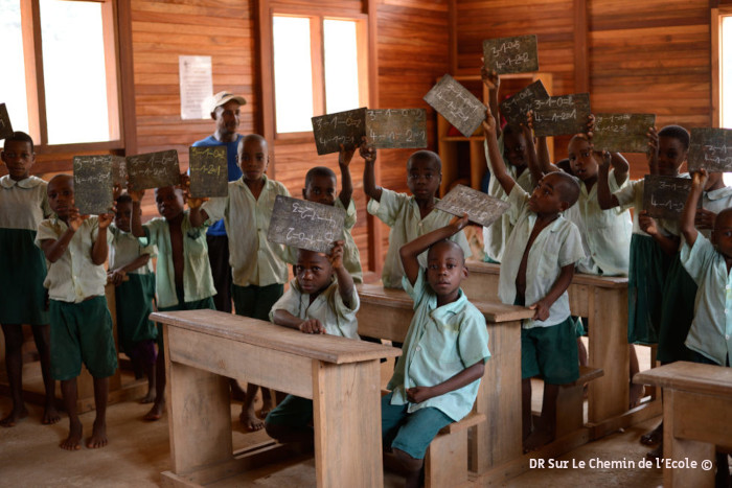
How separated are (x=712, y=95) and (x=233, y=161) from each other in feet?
12.9

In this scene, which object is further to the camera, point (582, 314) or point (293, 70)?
point (293, 70)

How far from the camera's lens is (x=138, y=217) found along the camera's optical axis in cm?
416

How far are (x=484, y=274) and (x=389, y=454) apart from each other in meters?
1.28

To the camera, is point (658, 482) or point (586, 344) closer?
point (658, 482)

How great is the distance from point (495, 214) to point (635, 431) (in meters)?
1.40

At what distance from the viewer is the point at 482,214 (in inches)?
131

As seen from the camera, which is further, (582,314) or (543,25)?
(543,25)

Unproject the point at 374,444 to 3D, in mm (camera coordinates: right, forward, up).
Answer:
(29, 2932, -661)

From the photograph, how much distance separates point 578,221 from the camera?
4293 mm

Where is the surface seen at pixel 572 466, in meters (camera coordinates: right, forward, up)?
(0.85, 3.64, -0.91)

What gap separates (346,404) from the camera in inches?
112

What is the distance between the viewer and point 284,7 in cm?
679

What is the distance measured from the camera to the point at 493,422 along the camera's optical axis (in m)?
3.39

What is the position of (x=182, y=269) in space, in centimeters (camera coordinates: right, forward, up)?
(-88, 426, -12)

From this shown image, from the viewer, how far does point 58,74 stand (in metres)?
5.55

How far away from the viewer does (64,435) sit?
421cm

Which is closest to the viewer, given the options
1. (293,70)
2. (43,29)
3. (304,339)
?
(304,339)

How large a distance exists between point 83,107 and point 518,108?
295cm

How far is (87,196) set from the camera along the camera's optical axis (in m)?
3.85

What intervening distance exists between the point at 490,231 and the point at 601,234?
25.2 inches

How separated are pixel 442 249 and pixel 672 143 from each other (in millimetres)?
1363

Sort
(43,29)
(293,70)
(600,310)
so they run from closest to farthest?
(600,310), (43,29), (293,70)
